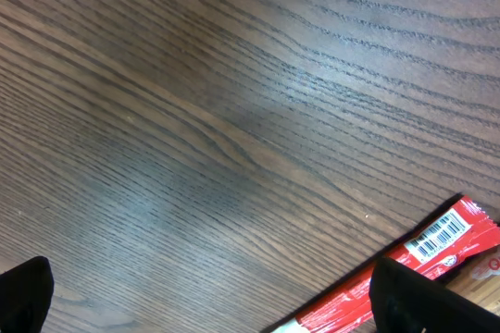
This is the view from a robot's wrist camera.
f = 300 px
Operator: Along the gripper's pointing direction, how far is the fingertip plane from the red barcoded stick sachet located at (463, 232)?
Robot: 66 millimeters
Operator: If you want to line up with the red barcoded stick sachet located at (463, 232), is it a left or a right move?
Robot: right
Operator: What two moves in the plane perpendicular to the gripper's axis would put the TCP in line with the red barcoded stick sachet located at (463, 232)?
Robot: right: 147 millimeters, down: 36 millimeters
